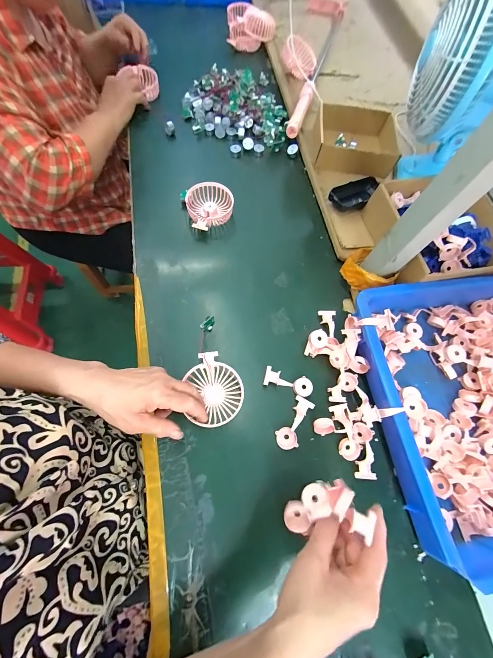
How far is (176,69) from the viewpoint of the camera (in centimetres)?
66.3

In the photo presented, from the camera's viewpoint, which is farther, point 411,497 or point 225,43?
point 225,43

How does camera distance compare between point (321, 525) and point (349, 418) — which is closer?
point (321, 525)

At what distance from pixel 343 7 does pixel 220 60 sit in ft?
1.350

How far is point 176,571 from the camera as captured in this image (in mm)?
327

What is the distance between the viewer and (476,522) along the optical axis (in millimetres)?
342

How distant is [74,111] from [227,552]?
889 mm

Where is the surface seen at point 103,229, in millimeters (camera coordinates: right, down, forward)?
(-379, -266, 708)

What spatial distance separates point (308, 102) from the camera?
0.598 metres

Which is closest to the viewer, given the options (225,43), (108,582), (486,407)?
(108,582)

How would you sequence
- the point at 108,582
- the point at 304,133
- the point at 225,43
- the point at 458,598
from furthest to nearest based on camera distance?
the point at 225,43 > the point at 304,133 > the point at 458,598 > the point at 108,582

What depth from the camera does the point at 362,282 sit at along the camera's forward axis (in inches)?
17.24

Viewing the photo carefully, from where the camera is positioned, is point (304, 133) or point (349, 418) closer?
point (349, 418)

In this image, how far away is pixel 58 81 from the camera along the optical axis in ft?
1.869

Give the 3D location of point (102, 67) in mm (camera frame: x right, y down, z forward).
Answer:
(-372, -678, 689)

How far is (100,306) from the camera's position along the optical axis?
3.741 ft

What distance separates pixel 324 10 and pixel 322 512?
1.225 meters

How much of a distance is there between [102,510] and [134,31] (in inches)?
36.31

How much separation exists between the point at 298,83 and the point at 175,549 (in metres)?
0.952

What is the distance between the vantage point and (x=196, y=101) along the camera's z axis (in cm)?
61.6

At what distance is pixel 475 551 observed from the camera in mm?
330

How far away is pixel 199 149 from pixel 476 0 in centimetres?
48.2

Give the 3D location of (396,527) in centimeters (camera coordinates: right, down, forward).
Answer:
(20.3, 26.9, 36.1)
